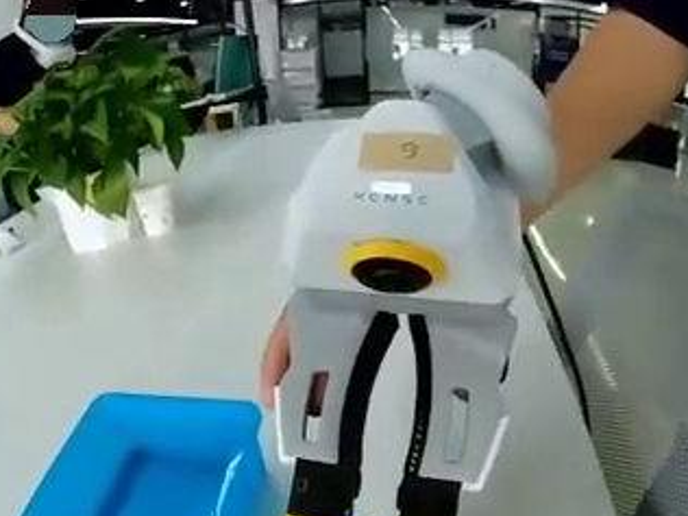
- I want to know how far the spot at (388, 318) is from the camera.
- 17.3 cm
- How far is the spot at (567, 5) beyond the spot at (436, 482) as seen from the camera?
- 457.2 cm
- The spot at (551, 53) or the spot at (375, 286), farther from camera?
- the spot at (551, 53)
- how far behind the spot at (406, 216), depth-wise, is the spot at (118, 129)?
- 45.5 cm
